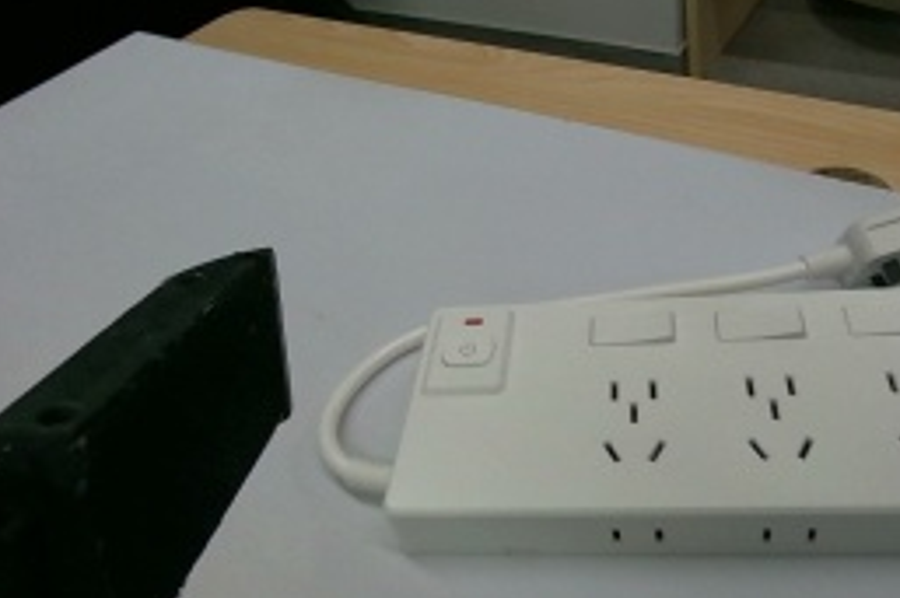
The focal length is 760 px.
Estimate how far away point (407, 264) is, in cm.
35.1
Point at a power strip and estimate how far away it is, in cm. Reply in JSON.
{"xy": [684, 424], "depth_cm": 23.7}
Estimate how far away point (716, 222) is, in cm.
34.5
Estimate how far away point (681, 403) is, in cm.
24.3
